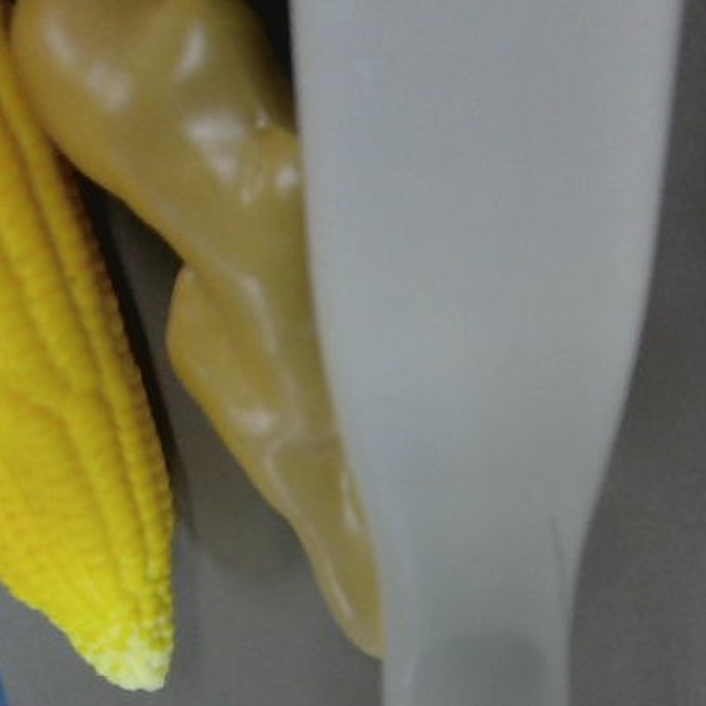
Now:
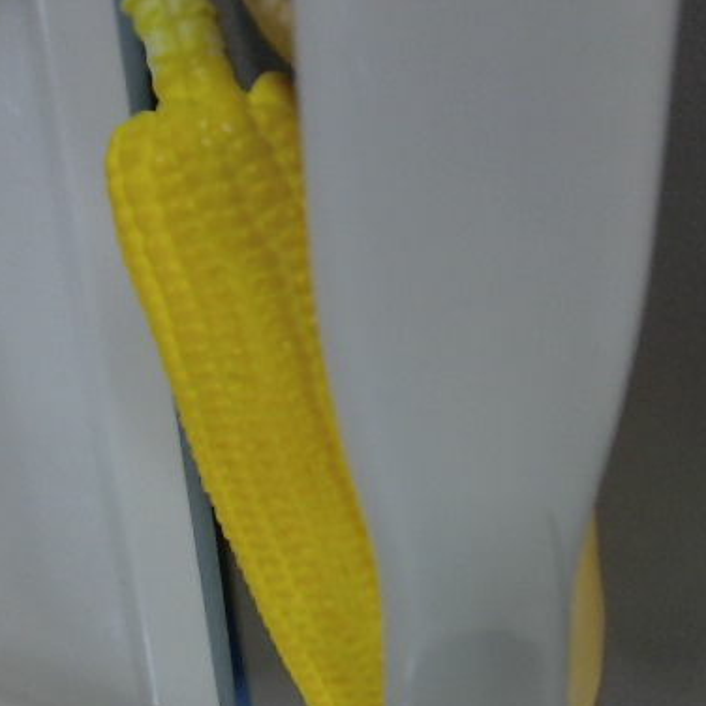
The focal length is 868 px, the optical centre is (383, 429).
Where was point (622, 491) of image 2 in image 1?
hidden
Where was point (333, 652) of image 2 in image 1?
out of view
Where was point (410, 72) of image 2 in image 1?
moved
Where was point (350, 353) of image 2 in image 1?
moved
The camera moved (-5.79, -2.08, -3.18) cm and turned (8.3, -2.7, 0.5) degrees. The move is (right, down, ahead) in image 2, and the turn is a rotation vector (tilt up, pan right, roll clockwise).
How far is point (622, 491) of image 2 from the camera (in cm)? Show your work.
In image 1: hidden, so can't triangulate
Depth ≈ 19.7 cm
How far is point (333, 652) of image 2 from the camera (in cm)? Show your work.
In image 1: out of view, so can't triangulate
Depth ≈ 18.4 cm
